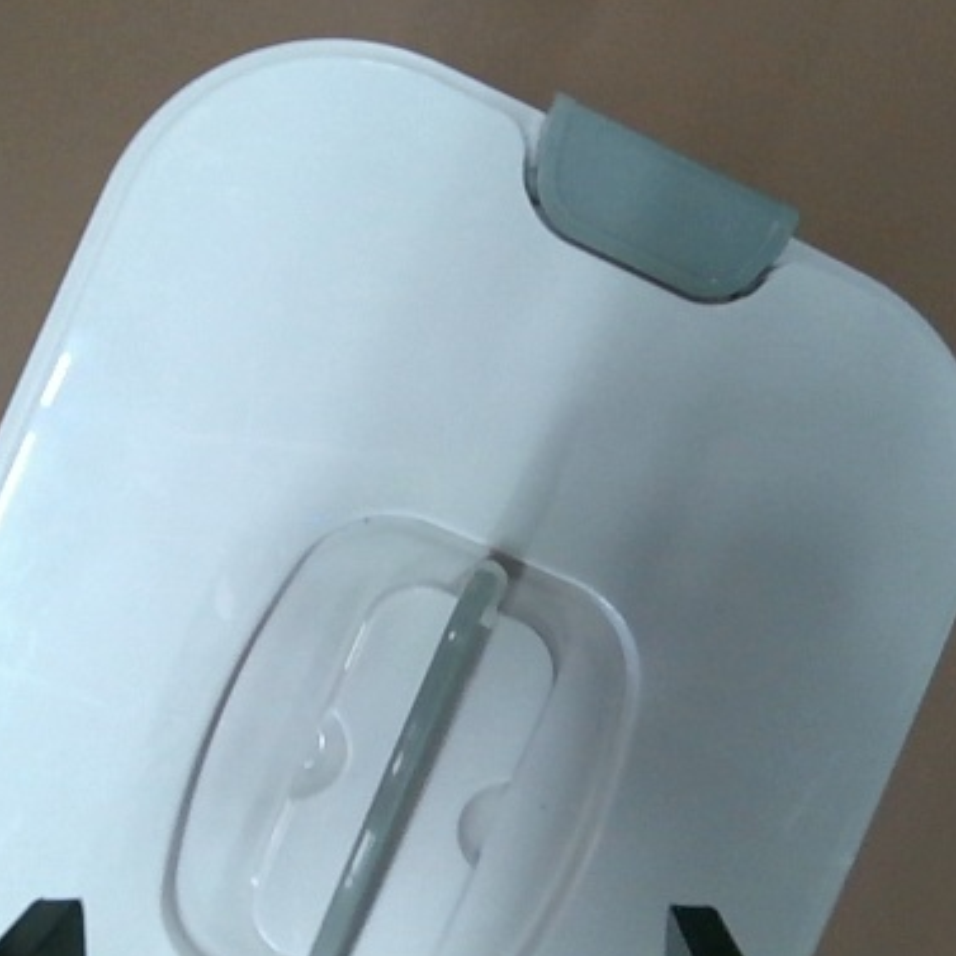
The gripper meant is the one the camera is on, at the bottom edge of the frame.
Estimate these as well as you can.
Input: In the wrist camera image, does the gripper need to move up or down to point straight at the lid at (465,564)?
[1] down [2] up
Output: 2
Input: how much up/down does the arm need to go, in the gripper's frame, to face the grey clip straight on
[1] 14 cm down [2] 14 cm up
Output: 2
Input: The gripper must shift which way to line up with the lid, left or right?
[1] right [2] left
Output: 1
Input: Distance the end effector must still advance to draw even with the grey clip?
[1] 17 cm [2] 4 cm [3] 8 cm [4] 2 cm
Output: 3
